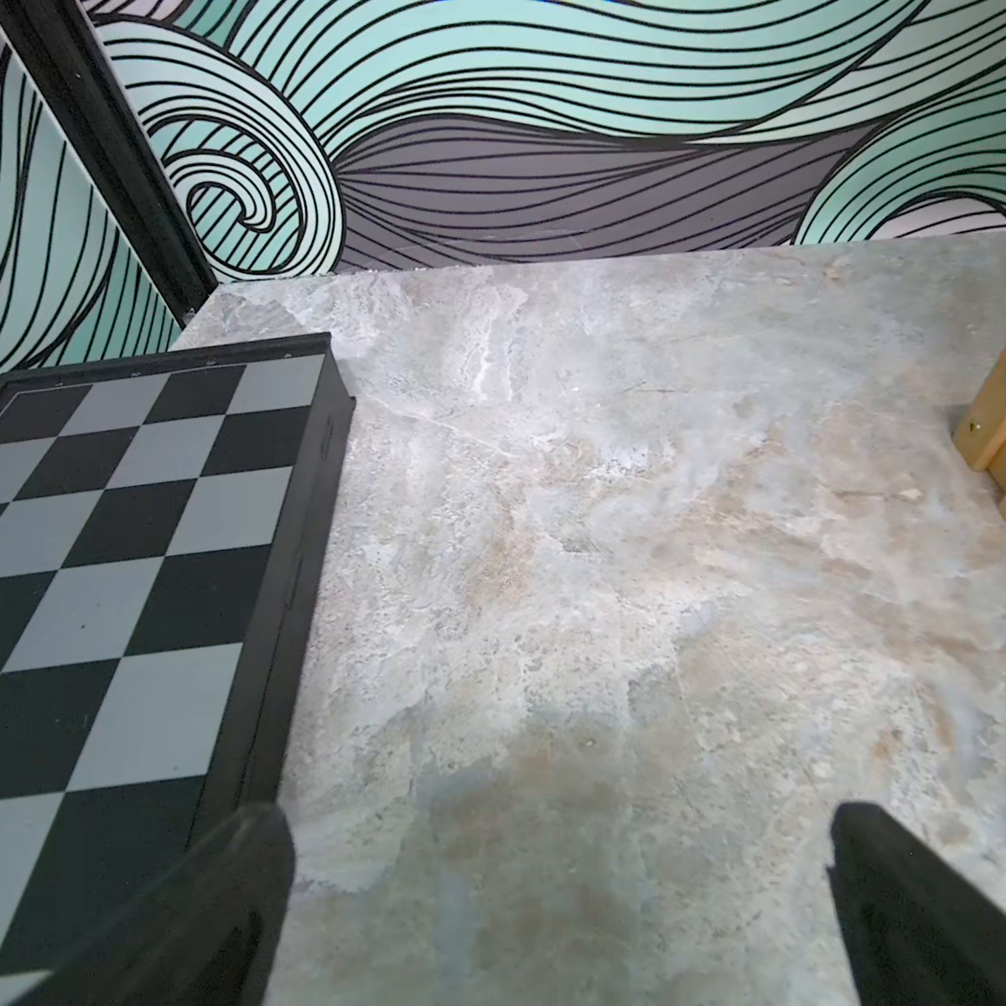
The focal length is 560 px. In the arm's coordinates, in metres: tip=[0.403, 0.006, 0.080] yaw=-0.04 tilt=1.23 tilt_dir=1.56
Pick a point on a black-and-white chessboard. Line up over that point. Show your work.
Black-and-white chessboard: at (33, 679)
Where the gripper would land: (582, 923)
Offset right in the image ≈ -0.156 m
Offset up in the image ≈ 0.051 m
Image right, in the arm's axes = (cos(yaw), sin(yaw)) = (cos(-0.04), sin(-0.04)) = (0.999, -0.040)
Image up, in the arm's axes = (-sin(yaw), cos(yaw)) = (0.040, 0.999)
Move = offset right × image right + offset up × image up = -0.156 × (0.999, -0.040) + 0.051 × (0.040, 0.999) = (-0.154, 0.057) m
Goal = tip + move = (0.403, 0.006) + (-0.154, 0.057) = (0.249, 0.063) m
Distance to move = √((-0.154)² + 0.057²) = 0.164 m
Lined up before moving (within 0.02 m)? 0.164 ≥ 0.02, so no
